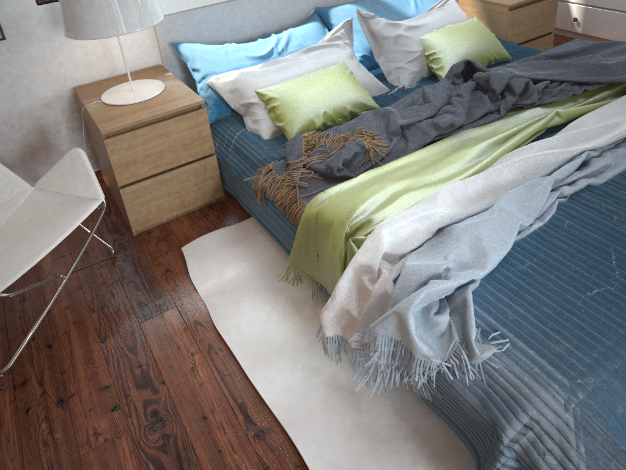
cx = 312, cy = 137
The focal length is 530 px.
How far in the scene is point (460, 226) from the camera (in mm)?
1552

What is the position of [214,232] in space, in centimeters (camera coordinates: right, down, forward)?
(-41, 39, 223)

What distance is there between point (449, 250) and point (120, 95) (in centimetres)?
158

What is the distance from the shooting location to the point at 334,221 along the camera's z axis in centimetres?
168

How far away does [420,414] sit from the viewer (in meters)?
1.43

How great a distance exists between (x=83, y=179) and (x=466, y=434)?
1.53 m

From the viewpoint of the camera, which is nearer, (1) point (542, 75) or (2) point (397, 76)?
(1) point (542, 75)

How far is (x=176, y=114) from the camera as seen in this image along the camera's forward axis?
7.26ft

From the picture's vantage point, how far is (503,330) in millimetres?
1308

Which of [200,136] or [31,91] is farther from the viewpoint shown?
[31,91]

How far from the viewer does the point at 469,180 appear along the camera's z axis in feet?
5.74

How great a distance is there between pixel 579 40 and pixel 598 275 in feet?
5.49

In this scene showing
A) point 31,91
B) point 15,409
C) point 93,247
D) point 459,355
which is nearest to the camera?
point 459,355

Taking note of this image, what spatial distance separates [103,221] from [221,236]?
61cm

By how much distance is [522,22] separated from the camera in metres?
3.14

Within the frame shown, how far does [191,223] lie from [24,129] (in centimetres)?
93

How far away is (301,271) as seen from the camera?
1845mm

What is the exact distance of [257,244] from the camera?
7.01 feet

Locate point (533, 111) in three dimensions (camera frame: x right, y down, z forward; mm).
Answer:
(895, -107, 2160)

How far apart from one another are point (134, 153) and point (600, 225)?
1.69 meters

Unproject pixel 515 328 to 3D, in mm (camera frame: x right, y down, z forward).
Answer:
(496, 468, 1308)

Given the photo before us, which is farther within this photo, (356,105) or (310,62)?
(310,62)

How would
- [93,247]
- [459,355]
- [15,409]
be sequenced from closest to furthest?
[459,355]
[15,409]
[93,247]
